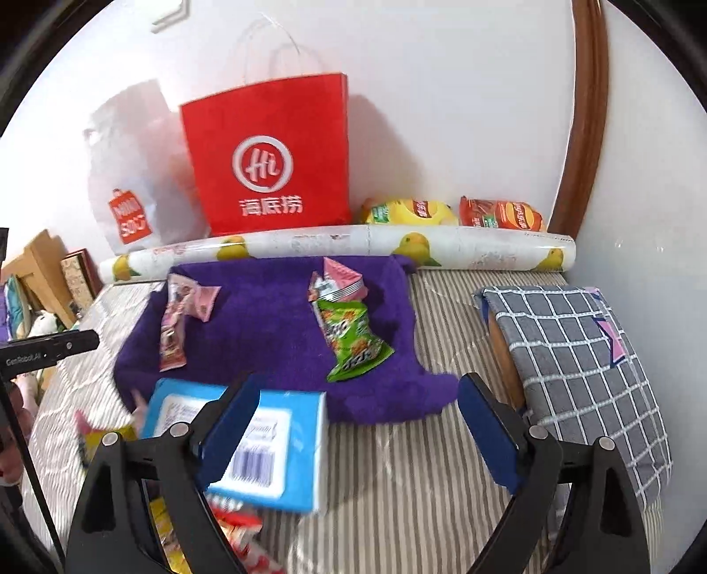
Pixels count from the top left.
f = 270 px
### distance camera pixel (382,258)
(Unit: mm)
The depth is 348 millimeters.

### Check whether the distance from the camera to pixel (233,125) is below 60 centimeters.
yes

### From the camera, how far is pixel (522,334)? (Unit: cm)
I'd estimate 24.7 centimeters.

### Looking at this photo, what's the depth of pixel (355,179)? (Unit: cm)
45.2 centimeters.

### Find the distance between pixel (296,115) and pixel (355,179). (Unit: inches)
About 7.7 inches apart.

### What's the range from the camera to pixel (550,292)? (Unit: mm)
304 millimeters from the camera.

